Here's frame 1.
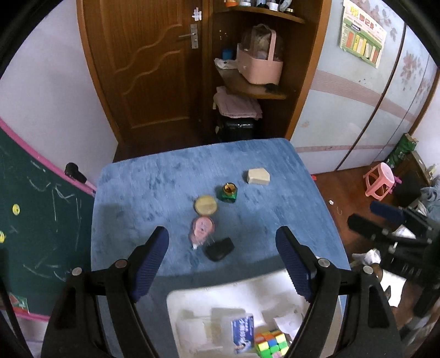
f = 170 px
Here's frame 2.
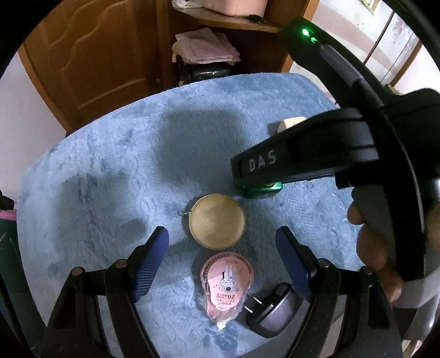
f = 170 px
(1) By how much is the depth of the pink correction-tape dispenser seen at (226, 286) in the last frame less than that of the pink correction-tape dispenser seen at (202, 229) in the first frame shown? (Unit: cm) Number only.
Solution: 23.0
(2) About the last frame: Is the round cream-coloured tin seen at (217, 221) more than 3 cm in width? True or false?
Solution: true
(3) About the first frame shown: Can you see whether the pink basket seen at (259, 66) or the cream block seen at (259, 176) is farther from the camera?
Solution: pink basket
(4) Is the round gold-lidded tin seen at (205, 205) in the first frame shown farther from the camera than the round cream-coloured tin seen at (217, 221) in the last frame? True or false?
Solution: true
